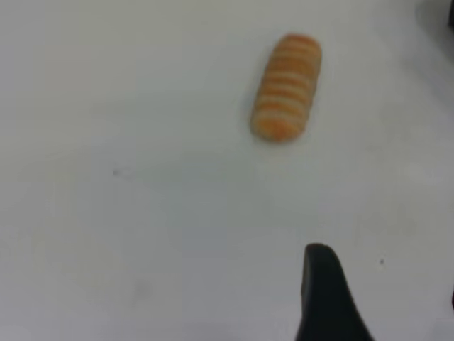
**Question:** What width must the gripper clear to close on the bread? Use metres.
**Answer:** 0.064 metres

